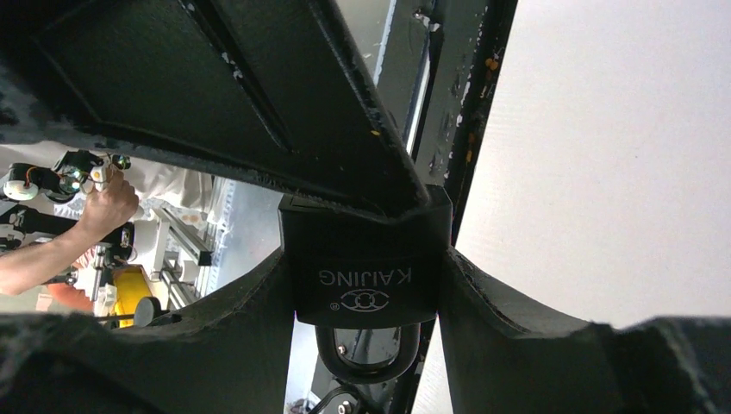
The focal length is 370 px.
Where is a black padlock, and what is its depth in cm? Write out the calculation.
Location: (364, 262)
Edges: (289, 265), (443, 255)
Size in pixels = sqrt((443 - 289)**2 + (265 - 255)**2) = 154 px
Physical size ~ 5.1 cm
Distance = focal length * physical size / size in pixels = 370 * 5.1 / 154 = 12.3 cm
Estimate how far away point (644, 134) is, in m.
0.218
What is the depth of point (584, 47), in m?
0.250
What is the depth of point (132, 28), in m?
0.071
